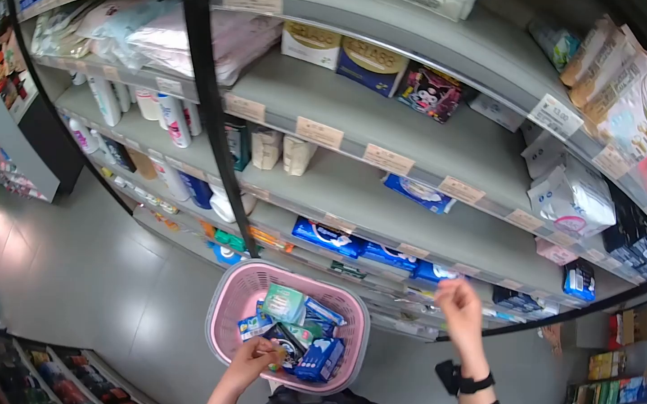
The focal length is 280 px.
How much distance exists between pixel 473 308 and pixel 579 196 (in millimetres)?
231

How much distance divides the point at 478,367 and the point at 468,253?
0.216 meters

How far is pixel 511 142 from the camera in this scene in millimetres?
367

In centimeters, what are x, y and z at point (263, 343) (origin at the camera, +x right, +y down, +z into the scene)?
(-12.4, 27.3, 48.2)

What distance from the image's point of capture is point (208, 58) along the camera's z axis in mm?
249

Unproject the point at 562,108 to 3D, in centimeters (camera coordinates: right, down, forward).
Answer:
(20.0, -8.2, 15.9)

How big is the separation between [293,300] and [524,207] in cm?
66.5

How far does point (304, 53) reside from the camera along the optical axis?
1.207 feet

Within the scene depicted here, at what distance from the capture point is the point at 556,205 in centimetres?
25.7

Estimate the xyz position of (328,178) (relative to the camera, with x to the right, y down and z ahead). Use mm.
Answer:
(10, -43, 521)

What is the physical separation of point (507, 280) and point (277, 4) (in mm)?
588

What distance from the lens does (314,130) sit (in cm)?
31.2

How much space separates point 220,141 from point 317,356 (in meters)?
0.596

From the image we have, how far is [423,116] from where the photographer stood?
0.369m

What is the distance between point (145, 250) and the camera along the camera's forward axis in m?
1.300

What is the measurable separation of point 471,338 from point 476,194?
223 millimetres

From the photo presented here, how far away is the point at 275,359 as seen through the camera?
0.437m

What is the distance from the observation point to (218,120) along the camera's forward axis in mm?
335
